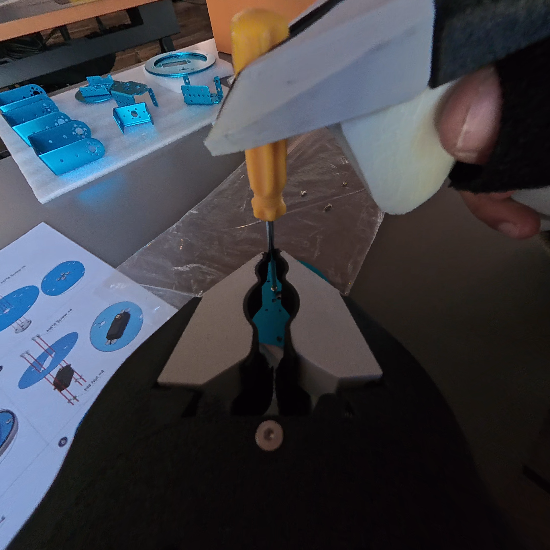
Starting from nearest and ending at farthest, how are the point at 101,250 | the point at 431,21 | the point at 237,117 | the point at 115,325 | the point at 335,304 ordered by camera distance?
the point at 431,21 < the point at 237,117 < the point at 335,304 < the point at 115,325 < the point at 101,250

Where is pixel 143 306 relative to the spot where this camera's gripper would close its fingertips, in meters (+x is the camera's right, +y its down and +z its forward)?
(-0.107, 0.040, 0.035)

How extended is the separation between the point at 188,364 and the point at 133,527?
0.111 feet

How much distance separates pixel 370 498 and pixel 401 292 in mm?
165

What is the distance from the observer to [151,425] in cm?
5.5

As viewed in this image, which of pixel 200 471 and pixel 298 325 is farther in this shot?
pixel 298 325

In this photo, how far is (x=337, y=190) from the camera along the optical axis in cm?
24.6

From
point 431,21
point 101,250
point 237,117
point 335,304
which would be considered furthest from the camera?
point 101,250

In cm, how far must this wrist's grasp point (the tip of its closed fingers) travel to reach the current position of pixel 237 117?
9.2

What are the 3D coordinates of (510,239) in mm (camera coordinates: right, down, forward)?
(207, -31, 203)

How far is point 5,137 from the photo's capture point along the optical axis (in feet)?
1.087

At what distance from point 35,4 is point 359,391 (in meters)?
1.448

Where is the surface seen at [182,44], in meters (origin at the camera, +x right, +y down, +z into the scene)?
(-0.976, -2.443, 2.447)

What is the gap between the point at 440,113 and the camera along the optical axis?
60mm

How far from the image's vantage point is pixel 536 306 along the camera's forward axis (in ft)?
0.561

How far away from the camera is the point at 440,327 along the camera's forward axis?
0.167m

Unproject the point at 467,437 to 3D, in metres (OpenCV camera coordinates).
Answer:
(0.112, 0.094, 0.134)

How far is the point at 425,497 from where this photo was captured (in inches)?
1.64

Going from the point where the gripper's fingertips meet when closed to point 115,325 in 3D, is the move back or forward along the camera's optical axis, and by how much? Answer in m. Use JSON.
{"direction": "forward", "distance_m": 0.027}

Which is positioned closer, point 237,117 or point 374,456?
point 374,456

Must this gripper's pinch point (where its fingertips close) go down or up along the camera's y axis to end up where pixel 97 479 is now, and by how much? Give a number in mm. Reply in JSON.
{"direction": "down", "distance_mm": 53}

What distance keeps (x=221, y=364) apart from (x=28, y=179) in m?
0.377

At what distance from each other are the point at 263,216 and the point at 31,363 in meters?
0.202

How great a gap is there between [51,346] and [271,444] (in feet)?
0.677

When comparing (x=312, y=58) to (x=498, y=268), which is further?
(x=498, y=268)

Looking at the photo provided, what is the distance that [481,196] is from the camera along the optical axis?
106mm

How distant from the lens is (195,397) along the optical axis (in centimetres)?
6.1
